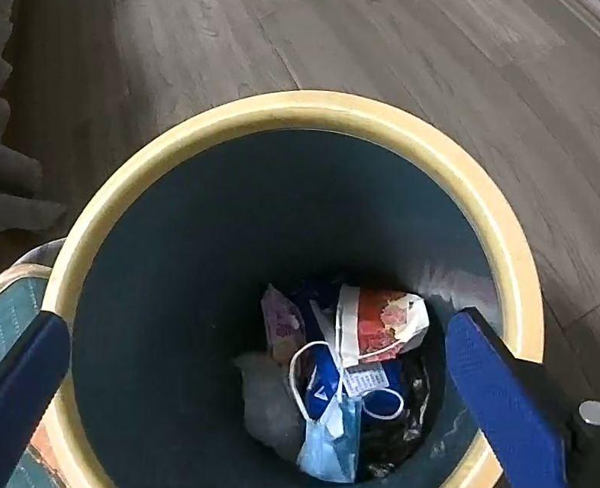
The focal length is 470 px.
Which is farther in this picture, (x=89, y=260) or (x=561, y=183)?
(x=561, y=183)

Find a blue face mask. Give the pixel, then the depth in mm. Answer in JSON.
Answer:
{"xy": [329, 445], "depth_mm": 361}

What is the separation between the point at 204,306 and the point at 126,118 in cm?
43.5

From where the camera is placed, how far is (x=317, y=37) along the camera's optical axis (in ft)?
2.06

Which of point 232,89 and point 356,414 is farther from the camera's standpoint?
point 232,89

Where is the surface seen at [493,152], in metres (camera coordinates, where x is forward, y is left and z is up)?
(0.494, -0.221, 0.098)

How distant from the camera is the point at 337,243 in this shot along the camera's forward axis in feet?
1.25

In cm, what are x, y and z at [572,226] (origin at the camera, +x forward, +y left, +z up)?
(43.8, -28.9, 1.1)

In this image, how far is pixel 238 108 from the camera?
0.26m

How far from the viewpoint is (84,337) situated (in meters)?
0.25

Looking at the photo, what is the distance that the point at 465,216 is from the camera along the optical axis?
21.6cm

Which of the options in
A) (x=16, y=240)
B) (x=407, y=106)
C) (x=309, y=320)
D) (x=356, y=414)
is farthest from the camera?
(x=16, y=240)

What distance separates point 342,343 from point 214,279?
0.12m

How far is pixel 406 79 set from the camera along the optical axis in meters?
0.56

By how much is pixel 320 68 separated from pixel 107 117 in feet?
1.15

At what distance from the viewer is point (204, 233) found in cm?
31.6

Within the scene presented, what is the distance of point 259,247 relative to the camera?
0.36 metres

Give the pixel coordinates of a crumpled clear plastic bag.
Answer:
[268, 399]

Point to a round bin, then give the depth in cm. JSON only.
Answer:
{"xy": [302, 105], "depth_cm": 24.9}

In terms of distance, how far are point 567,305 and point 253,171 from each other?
0.34 meters
